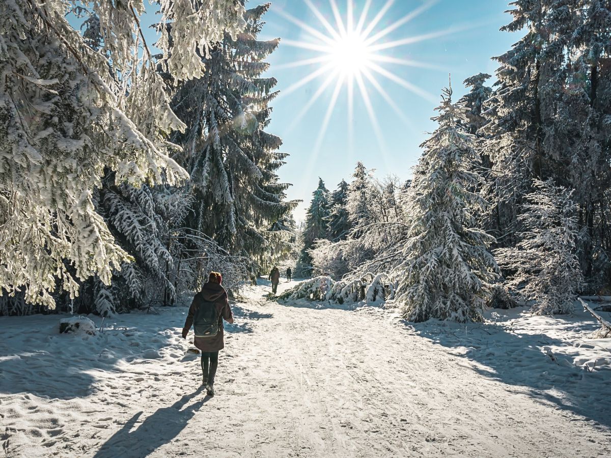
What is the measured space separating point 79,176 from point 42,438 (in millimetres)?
2831

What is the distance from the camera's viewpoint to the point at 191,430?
3.86 m

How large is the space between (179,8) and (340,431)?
16.8 feet

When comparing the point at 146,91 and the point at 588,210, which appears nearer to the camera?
the point at 146,91

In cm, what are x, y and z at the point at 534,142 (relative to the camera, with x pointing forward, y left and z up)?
(1542, -1057, 399)

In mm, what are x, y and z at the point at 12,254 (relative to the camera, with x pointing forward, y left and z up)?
(3980, 3488, -301)

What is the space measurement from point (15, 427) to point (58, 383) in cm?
124

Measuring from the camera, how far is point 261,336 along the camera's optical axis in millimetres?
9227

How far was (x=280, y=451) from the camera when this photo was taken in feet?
11.3

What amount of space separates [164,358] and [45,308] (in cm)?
441

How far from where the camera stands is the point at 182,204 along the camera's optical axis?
1234 cm

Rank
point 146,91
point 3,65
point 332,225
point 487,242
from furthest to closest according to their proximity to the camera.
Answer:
point 332,225, point 487,242, point 146,91, point 3,65

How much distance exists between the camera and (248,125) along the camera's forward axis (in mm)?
15117

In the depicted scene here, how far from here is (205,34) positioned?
396 cm

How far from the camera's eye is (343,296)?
55.5 feet

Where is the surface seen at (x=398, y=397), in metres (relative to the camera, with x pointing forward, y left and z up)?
(4.93, -1.37, -2.49)

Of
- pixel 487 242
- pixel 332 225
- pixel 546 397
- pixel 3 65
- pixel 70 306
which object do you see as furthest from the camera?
pixel 332 225

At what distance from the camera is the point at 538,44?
50.0 feet

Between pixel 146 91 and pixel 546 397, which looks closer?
pixel 146 91

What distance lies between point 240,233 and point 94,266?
12.2 metres

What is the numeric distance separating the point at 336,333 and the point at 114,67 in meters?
8.16

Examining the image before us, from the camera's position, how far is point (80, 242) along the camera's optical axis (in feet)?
11.2

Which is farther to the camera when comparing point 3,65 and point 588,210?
point 588,210
